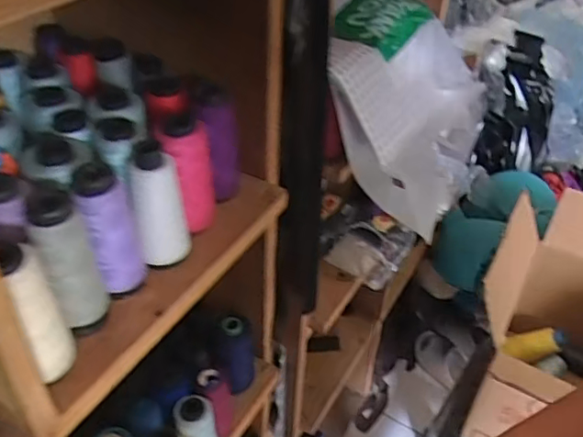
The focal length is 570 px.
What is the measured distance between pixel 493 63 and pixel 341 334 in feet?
2.605

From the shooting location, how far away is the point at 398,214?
0.761 meters

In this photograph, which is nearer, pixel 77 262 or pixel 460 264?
pixel 77 262

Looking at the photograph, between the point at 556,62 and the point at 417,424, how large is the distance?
1.432 metres

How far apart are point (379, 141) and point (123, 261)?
35.6cm

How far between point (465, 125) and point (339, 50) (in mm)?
272

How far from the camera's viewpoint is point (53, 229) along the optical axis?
0.388m

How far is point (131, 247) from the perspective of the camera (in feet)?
1.547

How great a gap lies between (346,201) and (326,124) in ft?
1.268

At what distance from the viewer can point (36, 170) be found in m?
0.437

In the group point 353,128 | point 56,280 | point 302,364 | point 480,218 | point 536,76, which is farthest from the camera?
point 536,76

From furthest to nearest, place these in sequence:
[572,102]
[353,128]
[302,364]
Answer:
[572,102] > [302,364] > [353,128]

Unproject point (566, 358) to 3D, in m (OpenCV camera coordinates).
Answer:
(0.480, 0.245, 0.995)

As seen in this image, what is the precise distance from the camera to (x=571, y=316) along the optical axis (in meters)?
1.029

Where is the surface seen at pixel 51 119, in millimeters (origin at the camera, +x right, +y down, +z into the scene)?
(-208, -85, 493)

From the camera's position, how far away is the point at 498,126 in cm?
169.6

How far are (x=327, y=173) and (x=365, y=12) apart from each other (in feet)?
0.777

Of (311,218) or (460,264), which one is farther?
(460,264)

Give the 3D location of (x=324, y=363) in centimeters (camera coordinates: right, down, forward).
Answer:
(7.3, 31.9, 125.4)

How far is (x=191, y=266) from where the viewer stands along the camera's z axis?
0.517 metres

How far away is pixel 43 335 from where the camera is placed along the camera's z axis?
0.389 meters

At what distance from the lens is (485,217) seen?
1.436m

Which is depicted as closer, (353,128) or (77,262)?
(77,262)
